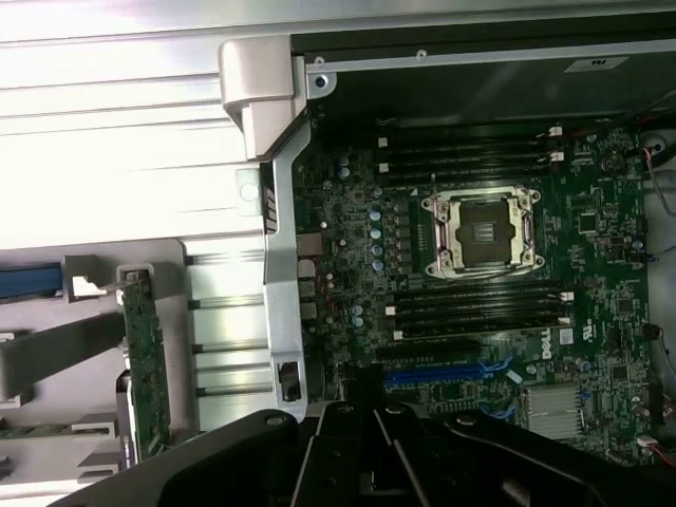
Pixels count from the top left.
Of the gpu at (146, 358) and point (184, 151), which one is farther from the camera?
point (184, 151)
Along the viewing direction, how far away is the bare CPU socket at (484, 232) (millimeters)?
approximately 351 millimeters
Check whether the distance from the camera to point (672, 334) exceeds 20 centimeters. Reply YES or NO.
YES
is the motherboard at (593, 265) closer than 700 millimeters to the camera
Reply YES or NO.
YES
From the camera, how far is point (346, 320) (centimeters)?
approximately 35 centimeters
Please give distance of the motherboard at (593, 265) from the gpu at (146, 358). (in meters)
approximately 0.37 meters
